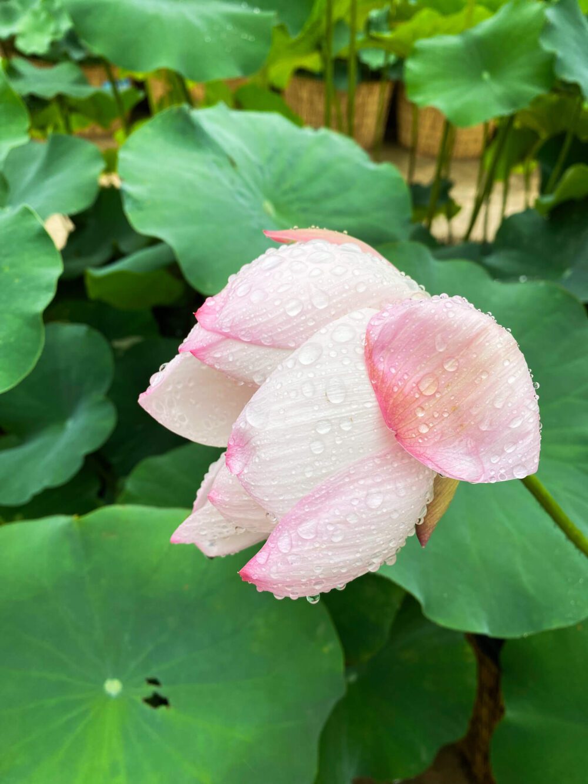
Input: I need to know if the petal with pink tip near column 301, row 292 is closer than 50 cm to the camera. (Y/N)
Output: Y.
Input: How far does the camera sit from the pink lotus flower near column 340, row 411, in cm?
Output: 33.7 cm.
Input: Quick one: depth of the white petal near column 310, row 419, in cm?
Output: 33.4 cm.
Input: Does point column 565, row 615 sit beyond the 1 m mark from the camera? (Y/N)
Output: N.
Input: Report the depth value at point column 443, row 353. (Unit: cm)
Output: 33.9 cm.
